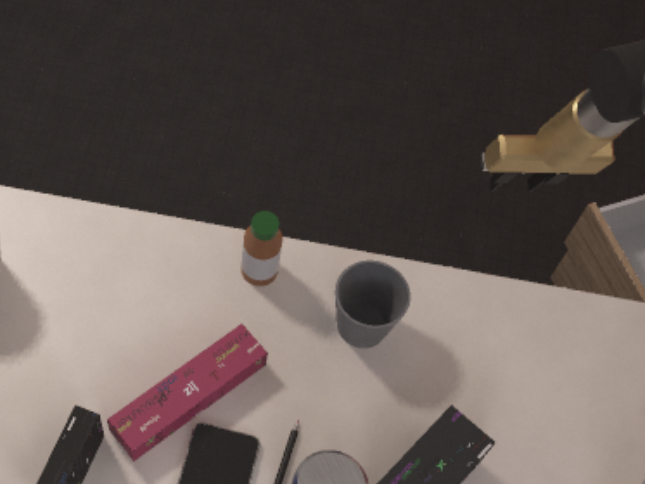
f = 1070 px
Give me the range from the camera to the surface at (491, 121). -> roughly 2.53 metres
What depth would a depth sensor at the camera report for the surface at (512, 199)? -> roughly 2.44 metres
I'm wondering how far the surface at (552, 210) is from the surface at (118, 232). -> roughly 1.39 metres
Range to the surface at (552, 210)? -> roughly 2.43 metres
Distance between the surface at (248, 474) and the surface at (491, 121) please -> roughly 1.57 metres
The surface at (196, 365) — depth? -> roughly 1.15 metres
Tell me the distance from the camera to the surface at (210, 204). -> roughly 2.35 metres
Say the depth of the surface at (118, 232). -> roughly 1.26 metres
